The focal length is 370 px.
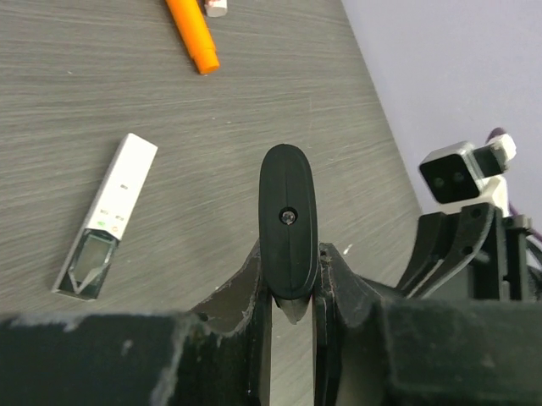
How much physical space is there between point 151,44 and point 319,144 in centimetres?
27.6

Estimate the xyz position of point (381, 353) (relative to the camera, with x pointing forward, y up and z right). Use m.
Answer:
(0.034, -0.015, 0.011)

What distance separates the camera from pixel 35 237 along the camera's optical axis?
1.008 ft

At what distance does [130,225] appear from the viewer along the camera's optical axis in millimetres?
358

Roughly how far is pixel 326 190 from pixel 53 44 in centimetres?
37.3

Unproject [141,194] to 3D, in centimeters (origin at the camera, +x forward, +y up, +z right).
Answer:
(37.2, 0.8, -12.6)

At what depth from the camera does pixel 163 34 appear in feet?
1.45

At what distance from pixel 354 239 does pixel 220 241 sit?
0.806 ft

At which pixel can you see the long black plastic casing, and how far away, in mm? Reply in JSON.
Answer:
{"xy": [287, 203], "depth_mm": 93}

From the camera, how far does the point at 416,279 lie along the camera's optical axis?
228 mm

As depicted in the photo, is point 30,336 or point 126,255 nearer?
point 30,336

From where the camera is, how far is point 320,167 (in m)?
0.57

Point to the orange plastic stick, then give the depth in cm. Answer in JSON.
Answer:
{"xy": [194, 34], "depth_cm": 43.8}

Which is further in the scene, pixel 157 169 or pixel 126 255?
pixel 157 169

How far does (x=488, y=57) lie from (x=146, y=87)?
1.952 ft

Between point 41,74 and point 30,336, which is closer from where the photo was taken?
point 30,336

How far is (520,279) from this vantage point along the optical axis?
0.720ft

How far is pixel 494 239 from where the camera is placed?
0.22 metres

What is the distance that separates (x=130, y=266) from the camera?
0.35m
